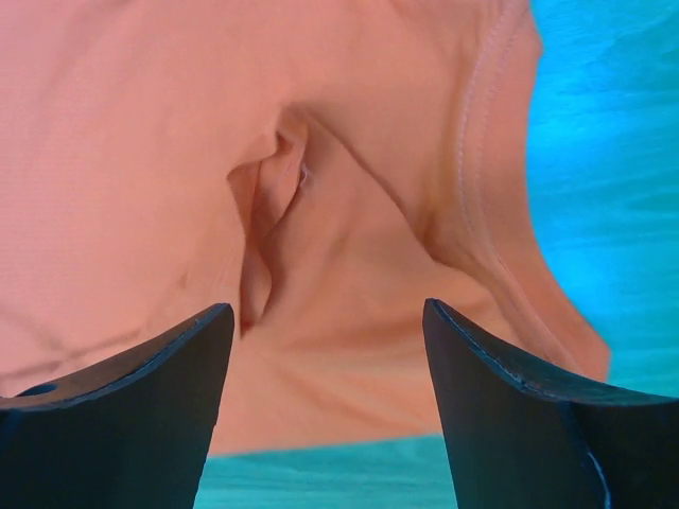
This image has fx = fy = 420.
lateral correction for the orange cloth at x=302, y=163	left
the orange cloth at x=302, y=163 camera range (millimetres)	224
